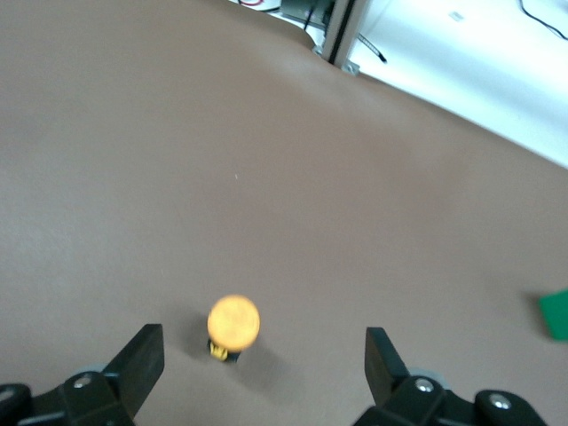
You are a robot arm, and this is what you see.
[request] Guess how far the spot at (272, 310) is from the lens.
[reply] 33.3cm
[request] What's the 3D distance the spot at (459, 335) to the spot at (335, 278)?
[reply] 14.0cm
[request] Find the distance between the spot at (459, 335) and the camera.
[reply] 35.3cm
